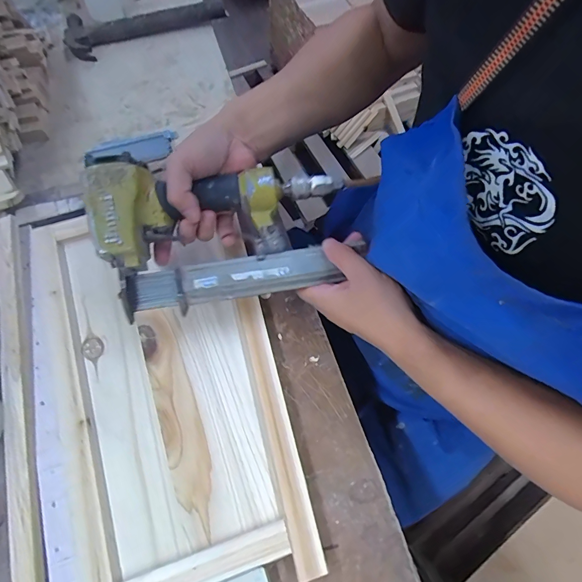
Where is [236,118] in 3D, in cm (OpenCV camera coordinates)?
(-5.6, -18.0, 36.8)

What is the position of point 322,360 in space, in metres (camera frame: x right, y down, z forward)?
(0.037, 0.080, 0.404)

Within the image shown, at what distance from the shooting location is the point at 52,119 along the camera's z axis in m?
0.541

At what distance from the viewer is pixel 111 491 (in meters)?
0.350

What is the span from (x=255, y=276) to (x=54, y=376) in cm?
24.8

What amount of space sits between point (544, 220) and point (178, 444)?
1.206 feet

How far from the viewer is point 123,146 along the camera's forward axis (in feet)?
1.715

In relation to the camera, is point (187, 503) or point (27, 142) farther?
point (27, 142)

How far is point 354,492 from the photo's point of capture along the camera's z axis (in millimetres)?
354

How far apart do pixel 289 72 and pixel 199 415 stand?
38.5 centimetres

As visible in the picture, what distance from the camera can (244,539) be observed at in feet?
1.067

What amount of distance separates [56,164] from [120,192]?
0.863ft

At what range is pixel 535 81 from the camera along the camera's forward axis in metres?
0.193

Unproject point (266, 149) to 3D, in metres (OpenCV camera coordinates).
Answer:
(-0.028, -0.157, 0.391)

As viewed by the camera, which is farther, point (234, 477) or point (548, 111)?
point (234, 477)

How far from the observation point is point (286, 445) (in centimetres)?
35.9

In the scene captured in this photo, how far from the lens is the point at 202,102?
1.884ft

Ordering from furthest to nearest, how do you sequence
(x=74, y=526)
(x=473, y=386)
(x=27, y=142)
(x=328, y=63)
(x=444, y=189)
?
(x=27, y=142) → (x=328, y=63) → (x=74, y=526) → (x=473, y=386) → (x=444, y=189)

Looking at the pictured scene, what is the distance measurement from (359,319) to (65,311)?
33.9cm

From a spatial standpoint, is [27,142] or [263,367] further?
[27,142]

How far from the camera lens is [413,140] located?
284 millimetres

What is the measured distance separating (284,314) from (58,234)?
30.4 cm

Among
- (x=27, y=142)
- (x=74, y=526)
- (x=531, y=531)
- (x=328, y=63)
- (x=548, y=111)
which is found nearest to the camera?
(x=548, y=111)
